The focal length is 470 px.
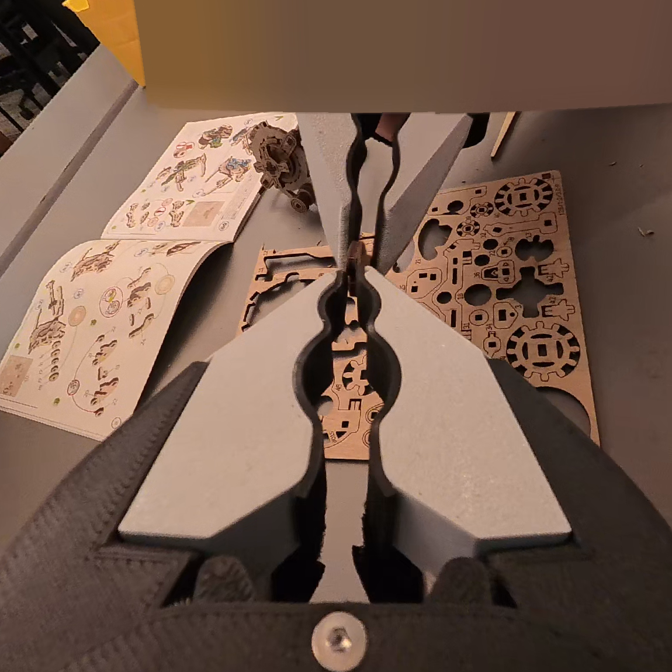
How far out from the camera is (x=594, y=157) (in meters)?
0.255

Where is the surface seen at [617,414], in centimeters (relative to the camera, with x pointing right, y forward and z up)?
(11.2, 18.2, -3.0)

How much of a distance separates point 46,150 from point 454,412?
640mm

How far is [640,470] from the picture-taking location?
170 millimetres

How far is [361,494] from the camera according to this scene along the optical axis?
20.4cm

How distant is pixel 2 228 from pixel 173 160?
201 millimetres

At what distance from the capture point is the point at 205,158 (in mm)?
411

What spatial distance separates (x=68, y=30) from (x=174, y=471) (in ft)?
3.514

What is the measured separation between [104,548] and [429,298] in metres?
0.197

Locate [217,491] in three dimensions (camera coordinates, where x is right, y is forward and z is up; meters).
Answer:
(-0.017, 0.072, -0.023)

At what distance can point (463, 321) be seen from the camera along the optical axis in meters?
0.226

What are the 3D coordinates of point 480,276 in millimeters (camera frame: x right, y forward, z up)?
(75, 236, 32)

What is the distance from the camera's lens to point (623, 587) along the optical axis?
5.9 cm

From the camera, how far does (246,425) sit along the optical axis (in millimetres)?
83

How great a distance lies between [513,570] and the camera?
61 millimetres

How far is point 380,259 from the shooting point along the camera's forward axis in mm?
163
